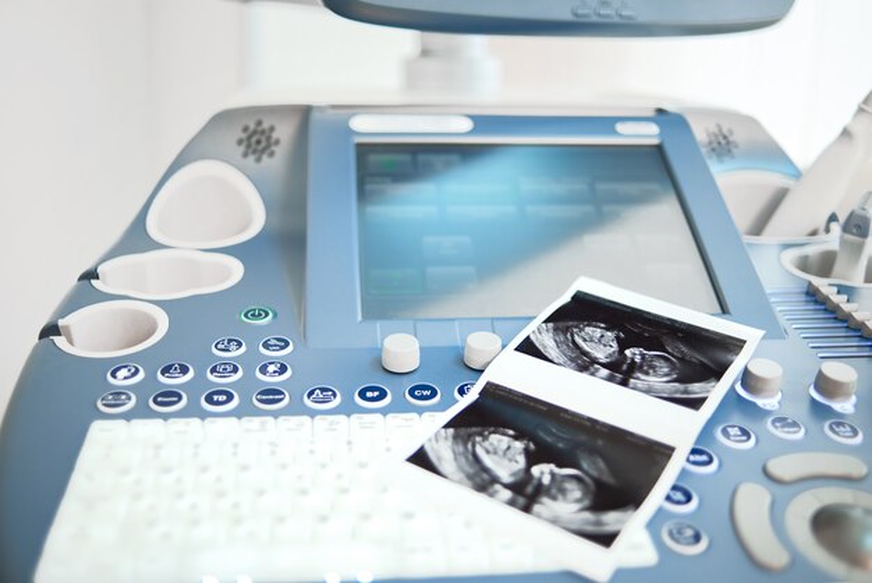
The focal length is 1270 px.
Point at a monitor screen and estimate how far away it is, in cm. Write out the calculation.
Position in the image: (518, 229)
Edge pixels: (360, 226), (691, 229)
Span in pixels = sqrt((691 - 360)^2 + (229 - 226)^2) = 331 px
True span ≈ 20.1 cm
Distance = focal length * true span / span in pixels = 1270 * 20.1 / 331 = 77.1 cm
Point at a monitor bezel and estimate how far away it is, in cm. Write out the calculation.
Position in the image: (496, 129)
Edge pixels: (308, 229), (726, 208)
Span in pixels = sqrt((726 - 308)^2 + (229 - 208)^2) = 419 px
True span ≈ 25.0 cm
Distance = focal length * true span / span in pixels = 1270 * 25.0 / 419 = 75.8 cm
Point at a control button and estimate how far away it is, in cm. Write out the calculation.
Position in the image: (814, 467)
Edge pixels: (764, 467), (867, 467)
Span in pixels = 867 - 764 = 103 px
True span ≈ 4.9 cm
Distance = focal length * true span / span in pixels = 1270 * 4.9 / 103 = 60.4 cm
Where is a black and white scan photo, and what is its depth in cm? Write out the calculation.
Position in the image: (548, 460)
Edge pixels: (436, 433), (651, 488)
Span in pixels = sqrt((651 - 436)^2 + (488 - 433)^2) = 222 px
True span ≈ 10.7 cm
Distance = focal length * true span / span in pixels = 1270 * 10.7 / 222 = 61.2 cm
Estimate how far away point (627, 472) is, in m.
0.606
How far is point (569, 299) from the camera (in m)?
0.727
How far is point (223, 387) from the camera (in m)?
0.651
